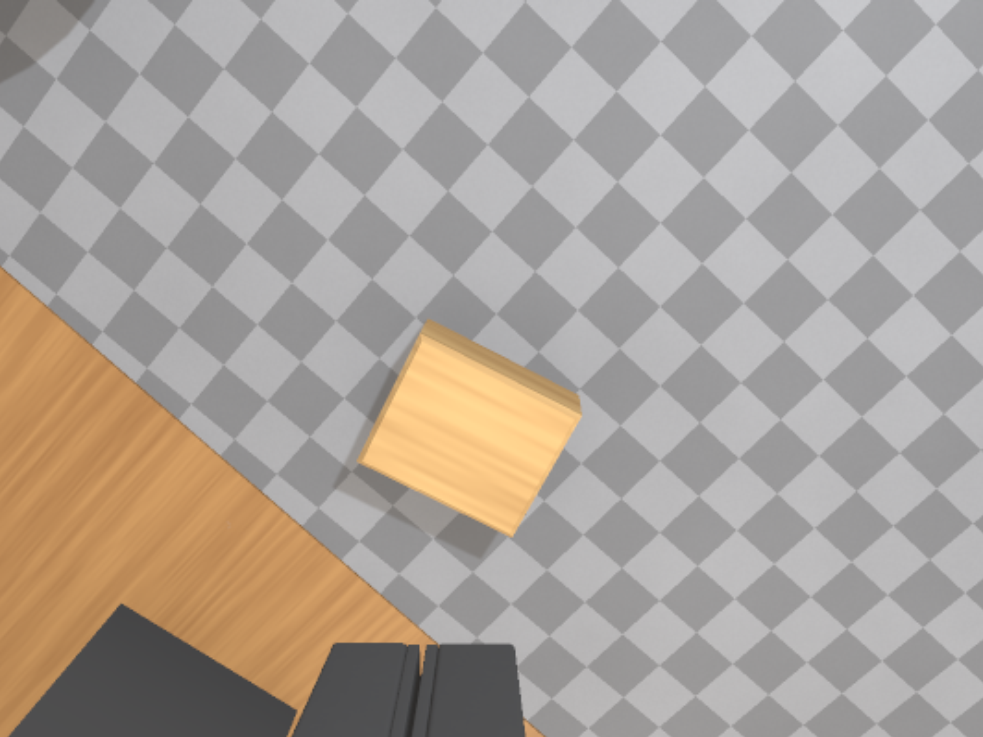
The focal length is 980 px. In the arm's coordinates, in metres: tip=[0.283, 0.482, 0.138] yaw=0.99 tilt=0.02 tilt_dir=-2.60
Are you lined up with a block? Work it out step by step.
Block: at (472, 429)
Spot straight below the gripper: (477, 438)
Error right in the image ≈ -0.001 m
Error up in the image ≈ 0.002 m
Image right, in the arm's axes = (cos(yaw), sin(yaw)) = (cos(0.99), sin(0.99)) = (0.549, 0.836)
Image up, in the arm's axes = (-sin(yaw), cos(yaw)) = (-0.836, 0.549)
Move = error right × image right + error up × image up = -0.001 × (0.549, 0.836) + 0.002 × (-0.836, 0.549) = (-0.002, 0.000) m
Goal = tip + move = (0.283, 0.482) + (-0.002, 0.000) = (0.281, 0.482) m
Distance to move = √((-0.002)² + 0.000²) = 0.002 m
Lined up (within 0.02 m)? 0.002 < 0.02, so yes
